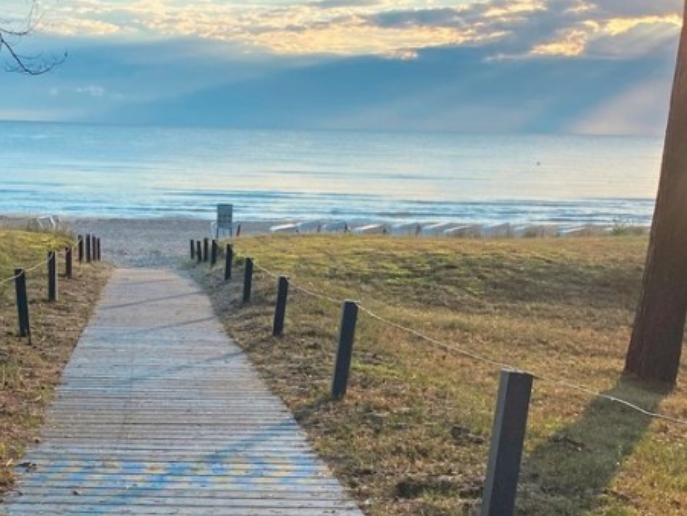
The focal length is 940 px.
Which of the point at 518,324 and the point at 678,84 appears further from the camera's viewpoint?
the point at 518,324

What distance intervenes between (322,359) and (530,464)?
400 centimetres

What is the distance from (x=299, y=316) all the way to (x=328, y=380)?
4.46 metres

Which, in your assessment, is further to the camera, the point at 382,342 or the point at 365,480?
the point at 382,342

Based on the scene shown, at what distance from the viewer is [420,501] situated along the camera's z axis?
6140 mm

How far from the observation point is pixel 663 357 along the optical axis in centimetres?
1228

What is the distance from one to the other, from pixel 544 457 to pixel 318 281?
1377cm

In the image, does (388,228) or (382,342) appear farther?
(388,228)

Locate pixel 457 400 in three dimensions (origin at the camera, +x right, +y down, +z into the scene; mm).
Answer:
(1066, 1395, 9291)

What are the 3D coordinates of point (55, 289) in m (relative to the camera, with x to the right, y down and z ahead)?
(-4.97, 0.52, 15.77)

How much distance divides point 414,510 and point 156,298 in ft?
39.4

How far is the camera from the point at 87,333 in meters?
12.6

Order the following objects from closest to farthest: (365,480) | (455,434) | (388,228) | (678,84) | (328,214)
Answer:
(365,480), (455,434), (678,84), (388,228), (328,214)

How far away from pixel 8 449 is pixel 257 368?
4.29 metres

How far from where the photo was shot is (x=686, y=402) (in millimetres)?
11297

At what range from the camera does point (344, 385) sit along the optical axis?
29.8ft

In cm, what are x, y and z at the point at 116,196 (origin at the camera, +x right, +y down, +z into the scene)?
(-1801, -491, 7380)

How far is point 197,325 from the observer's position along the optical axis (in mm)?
13870

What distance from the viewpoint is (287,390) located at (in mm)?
9444

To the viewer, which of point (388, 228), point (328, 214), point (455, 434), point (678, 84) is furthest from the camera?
point (328, 214)

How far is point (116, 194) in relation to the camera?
7523cm

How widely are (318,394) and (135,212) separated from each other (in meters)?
53.2

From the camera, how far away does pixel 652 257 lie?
39.4 ft
